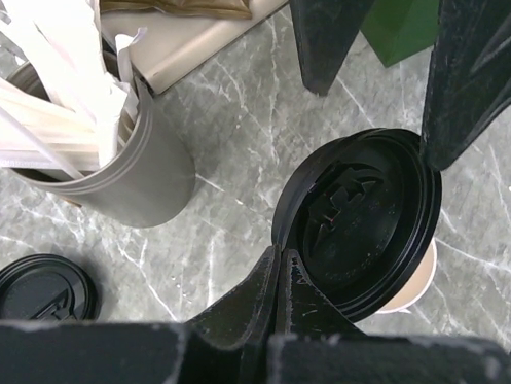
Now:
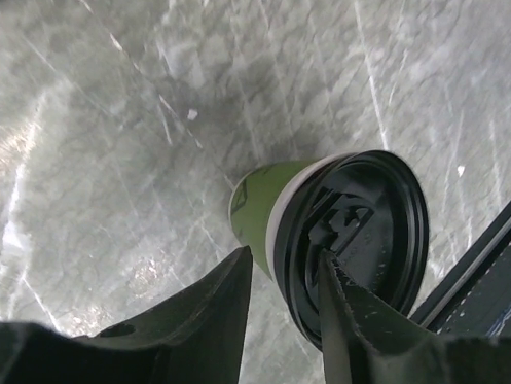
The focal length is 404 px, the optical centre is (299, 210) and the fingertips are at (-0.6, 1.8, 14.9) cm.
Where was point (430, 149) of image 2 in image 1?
[473, 184]
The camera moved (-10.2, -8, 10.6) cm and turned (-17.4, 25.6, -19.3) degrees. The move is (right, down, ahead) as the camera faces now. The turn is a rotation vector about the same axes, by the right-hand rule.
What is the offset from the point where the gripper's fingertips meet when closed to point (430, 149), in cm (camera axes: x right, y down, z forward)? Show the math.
Same point in image 1: (473, 184)
Lens distortion: small
Without the rotation = (473, 184) rotated by (17.4, -25.6, 19.3) degrees = (308, 91)
Parallax in x = 308 − 430 = -122 px
Pixels from centre = 308 − 299 = 9 px
Depth = (focal length × move right − pixels from centre × move ahead) ÷ parallax = (404 × (-10.2) − 9 × 10.6) ÷ (-122) = (-4120.8 − 95.4) ÷ (-122) = -4216.2 ÷ (-122) = 34.6 cm
Right of the camera = (x − centre x) × depth ÷ focal length = (430 − 299) × 34.6 ÷ 404 = 11.2 cm
Down from the camera = (y − centre y) × depth ÷ focal length = (149 − 210) × 34.6 ÷ 404 = -5.2 cm
Offset = (right, down, depth) − fingertips = (11.2, -5.2, 34.6) − (-0.6, 1.8, 14.9) = (11.8, -7.0, 19.7) cm
Between the fingers? no
